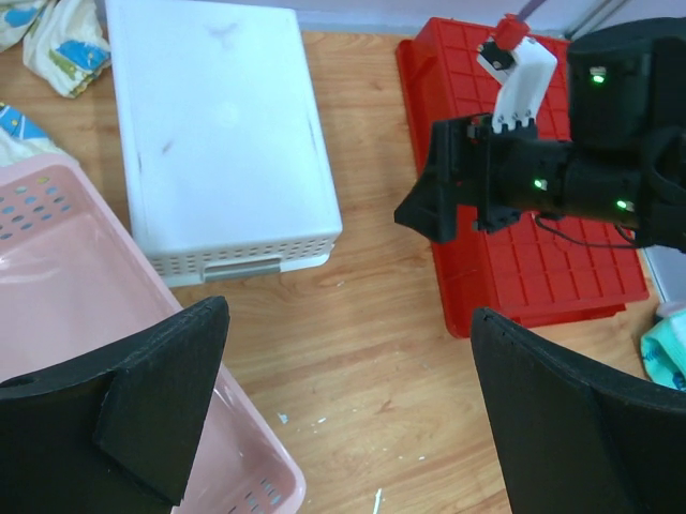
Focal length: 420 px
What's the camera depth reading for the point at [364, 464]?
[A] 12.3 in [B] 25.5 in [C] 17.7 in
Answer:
[C]
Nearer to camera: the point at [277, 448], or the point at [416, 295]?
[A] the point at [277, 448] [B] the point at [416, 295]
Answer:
[A]
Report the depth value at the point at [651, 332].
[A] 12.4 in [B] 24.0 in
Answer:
[B]
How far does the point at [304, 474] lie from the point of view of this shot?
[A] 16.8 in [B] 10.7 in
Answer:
[A]
